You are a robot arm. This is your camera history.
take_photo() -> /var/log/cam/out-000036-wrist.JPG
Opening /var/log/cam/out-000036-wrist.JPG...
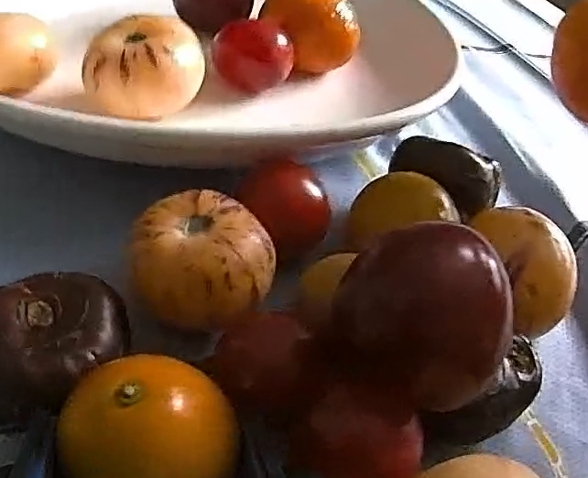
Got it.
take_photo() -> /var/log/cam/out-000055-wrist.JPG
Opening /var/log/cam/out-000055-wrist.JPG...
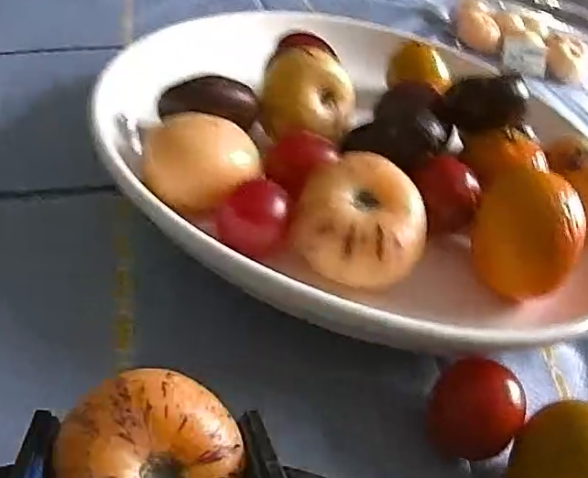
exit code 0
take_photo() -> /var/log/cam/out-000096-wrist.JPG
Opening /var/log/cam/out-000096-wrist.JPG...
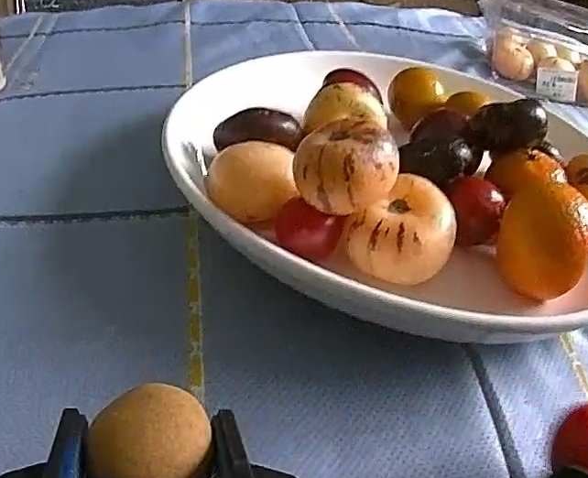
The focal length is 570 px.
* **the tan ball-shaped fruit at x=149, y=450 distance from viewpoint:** 10 centimeters
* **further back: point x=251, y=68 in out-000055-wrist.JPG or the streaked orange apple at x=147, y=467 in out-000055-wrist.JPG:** point x=251, y=68 in out-000055-wrist.JPG
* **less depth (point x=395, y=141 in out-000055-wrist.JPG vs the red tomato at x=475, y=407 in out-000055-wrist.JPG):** the red tomato at x=475, y=407 in out-000055-wrist.JPG
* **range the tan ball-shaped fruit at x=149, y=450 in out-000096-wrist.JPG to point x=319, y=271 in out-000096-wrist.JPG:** 10 centimeters
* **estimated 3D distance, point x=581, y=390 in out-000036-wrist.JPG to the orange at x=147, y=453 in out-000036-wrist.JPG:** 15 centimeters
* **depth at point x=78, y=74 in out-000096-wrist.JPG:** 41 centimeters
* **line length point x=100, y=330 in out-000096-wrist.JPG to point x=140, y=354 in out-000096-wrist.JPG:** 2 centimeters
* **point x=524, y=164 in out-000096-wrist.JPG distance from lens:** 25 centimeters
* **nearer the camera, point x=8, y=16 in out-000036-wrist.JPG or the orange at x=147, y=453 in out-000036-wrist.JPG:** the orange at x=147, y=453 in out-000036-wrist.JPG
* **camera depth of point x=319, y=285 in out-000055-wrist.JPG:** 18 centimeters
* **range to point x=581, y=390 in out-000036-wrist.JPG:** 17 centimeters
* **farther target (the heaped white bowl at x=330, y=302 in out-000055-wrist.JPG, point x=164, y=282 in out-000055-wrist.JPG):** point x=164, y=282 in out-000055-wrist.JPG
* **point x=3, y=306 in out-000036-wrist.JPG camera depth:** 12 centimeters
